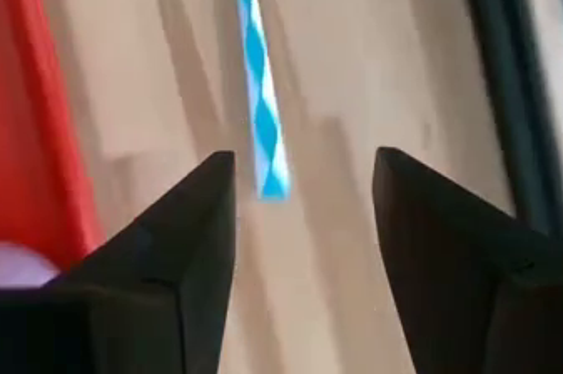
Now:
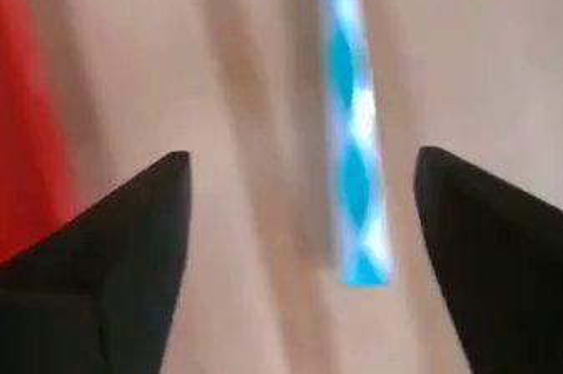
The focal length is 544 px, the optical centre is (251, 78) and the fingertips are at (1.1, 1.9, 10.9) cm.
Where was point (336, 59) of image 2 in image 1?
[250, 46]
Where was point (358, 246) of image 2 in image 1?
[268, 171]
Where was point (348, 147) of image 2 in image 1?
[260, 102]
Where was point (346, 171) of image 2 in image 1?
[259, 117]
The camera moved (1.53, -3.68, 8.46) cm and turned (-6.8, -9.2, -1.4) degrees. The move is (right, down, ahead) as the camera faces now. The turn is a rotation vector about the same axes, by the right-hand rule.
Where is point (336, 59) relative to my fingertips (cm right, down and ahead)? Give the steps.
Same point in image 1: (250, 46)
Lens distortion: small
With the camera's turn undone = (250, 46) rotated by (6.8, 9.2, 1.4) degrees = (340, -19)
Disparity in y = -19 − 59 = -78 px
Pixels from centre = -19 − 78 = -97 px
Depth = (focal length × move down − pixels from centre × move ahead) / disparity = (544 × (-3.68) − (-97) × 8.46) / (-78) = (-2001.92 − (-820.62)) / (-78) = -1181.3 / (-78) = 15.1 cm
Right of the camera = (x − centre x) × depth / focal length = (336 − 251) × 15.1 / 544 = 2.4 cm
Down from the camera = (y − centre y) × depth / focal length = (59 − 78) × 15.1 / 544 = -0.5 cm
From the fingertips = (right, down, depth) − fingertips = (2.4, -0.5, 15.1) − (1.1, 1.9, 10.9) = (1.3, -2.4, 4.2) cm
Is that point where the fingertips would close? no
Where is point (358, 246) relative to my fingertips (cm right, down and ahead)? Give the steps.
Same point in image 1: (268, 171)
Lens distortion: small
With the camera's turn undone = (268, 171) rotated by (6.8, 9.2, 1.4) degrees = (354, 108)
Disparity in y = 108 − 246 = -138 px
Pixels from centre = 108 − 78 = 30 px
Depth = (focal length × move down − pixels from centre × move ahead) / disparity = (544 × (-3.68) − 30 × 8.46) / (-138) = (-2001.92 − 253.8) / (-138) = -2255.72 / (-138) = 16.3 cm
Right of the camera = (x − centre x) × depth / focal length = (358 − 251) × 16.3 / 544 = 3.2 cm
Down from the camera = (y − centre y) × depth / focal length = (246 − 78) × 16.3 / 544 = 5.0 cm
From the fingertips = (right, down, depth) − fingertips = (3.2, 5.0, 16.3) − (1.1, 1.9, 10.9) = (2.1, 3.1, 5.4) cm
Is that point where the fingertips would close? no
